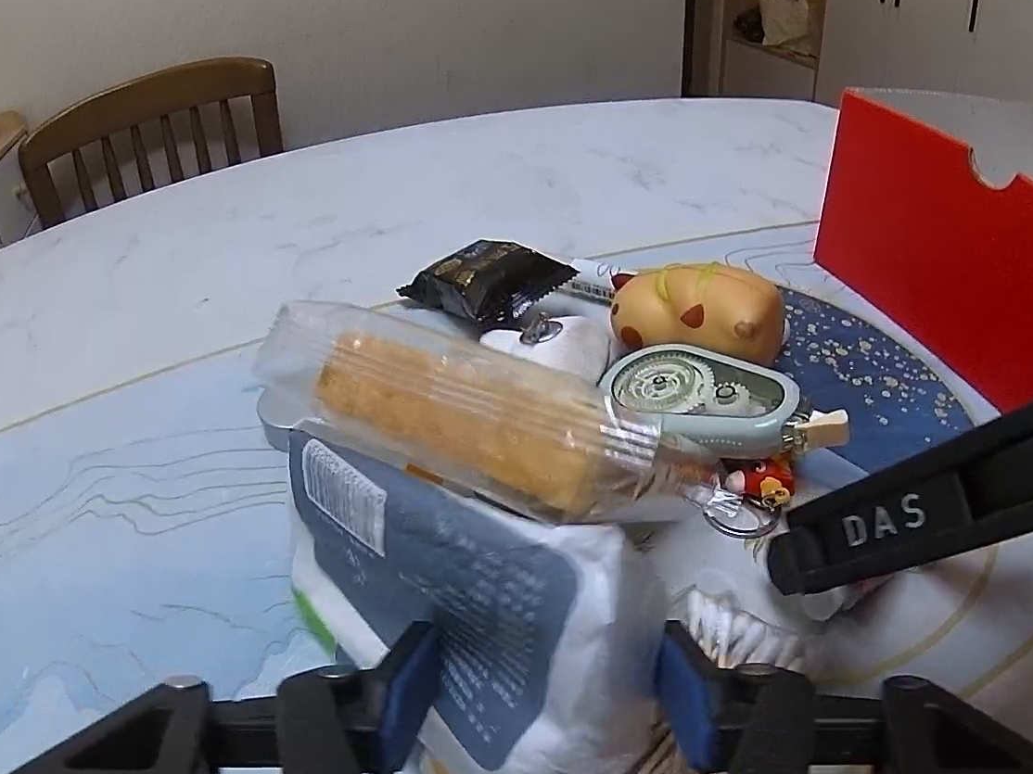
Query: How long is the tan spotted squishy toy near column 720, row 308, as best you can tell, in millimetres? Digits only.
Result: 71
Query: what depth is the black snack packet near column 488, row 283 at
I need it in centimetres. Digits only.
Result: 29.5
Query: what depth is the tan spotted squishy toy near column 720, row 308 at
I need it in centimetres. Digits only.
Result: 25.6
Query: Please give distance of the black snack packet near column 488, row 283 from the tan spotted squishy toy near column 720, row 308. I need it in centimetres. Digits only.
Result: 10.2
